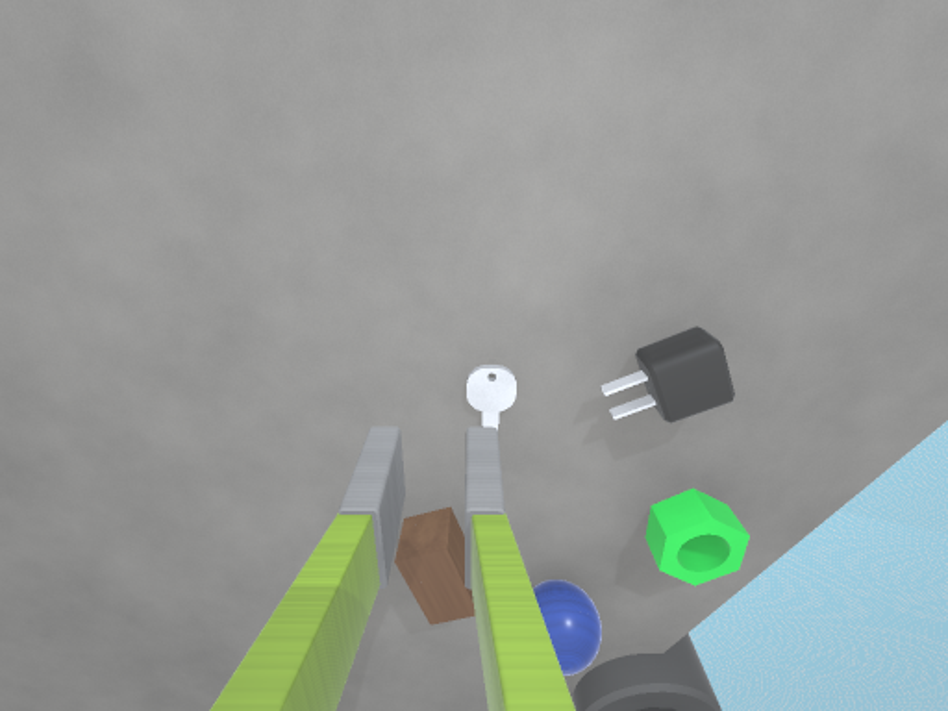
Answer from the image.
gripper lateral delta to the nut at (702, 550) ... 12.8 centimeters to the right
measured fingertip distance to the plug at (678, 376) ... 10.3 centimeters
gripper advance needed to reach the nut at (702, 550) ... 6.2 centimeters
